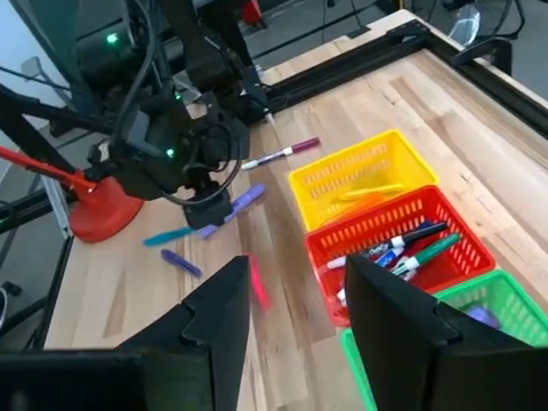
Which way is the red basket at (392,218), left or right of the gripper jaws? right
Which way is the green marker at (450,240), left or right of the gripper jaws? right
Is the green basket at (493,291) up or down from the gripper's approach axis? down
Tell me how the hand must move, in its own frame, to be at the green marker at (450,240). 16.8 cm to the right; 10.2 cm down; 22.7 cm forward
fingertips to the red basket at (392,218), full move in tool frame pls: 12.9 cm to the right; 10.2 cm down; 28.2 cm forward
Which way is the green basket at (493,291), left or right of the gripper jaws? right
